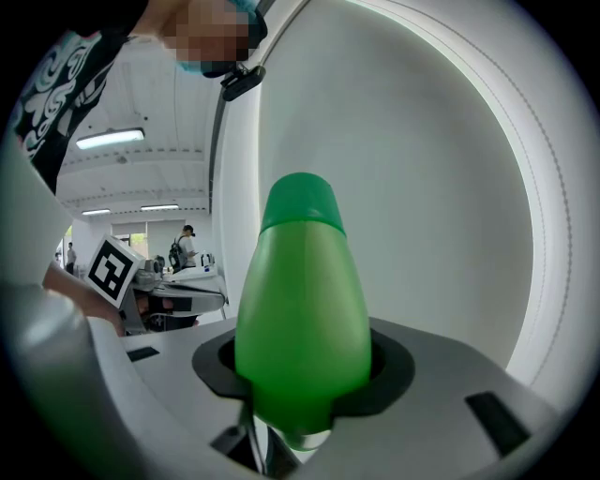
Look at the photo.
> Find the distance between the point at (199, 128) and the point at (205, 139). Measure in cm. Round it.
Around 27 cm, point to point.
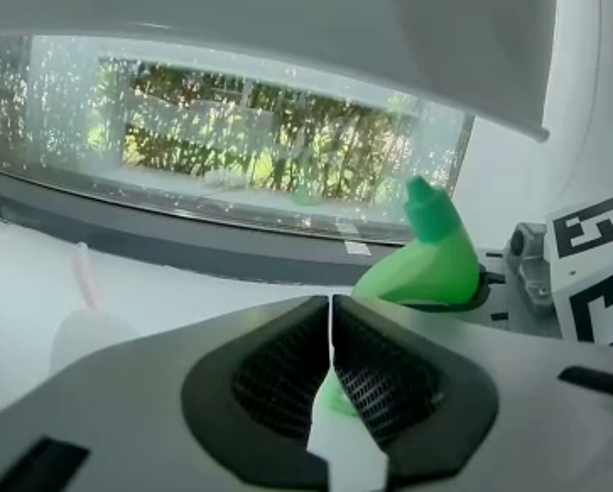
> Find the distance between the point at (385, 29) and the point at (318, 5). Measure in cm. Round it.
Around 7 cm, point to point.
